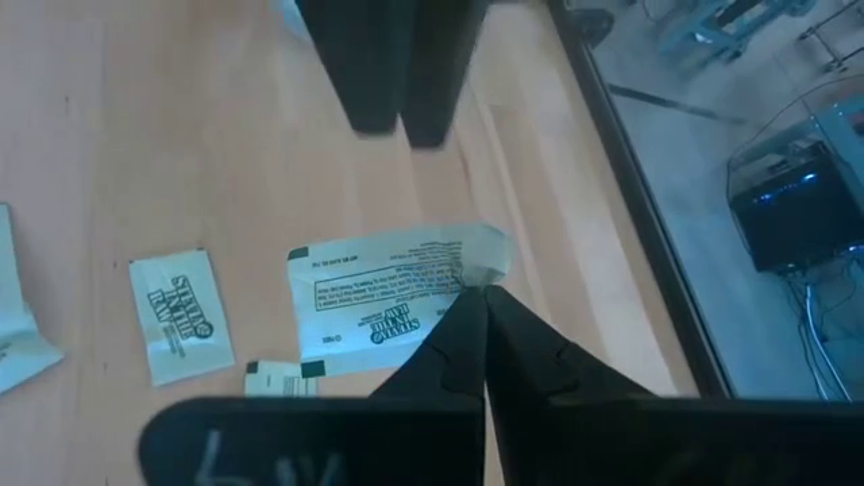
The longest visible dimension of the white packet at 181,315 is 60 mm.
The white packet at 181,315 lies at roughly 211 mm from the camera.
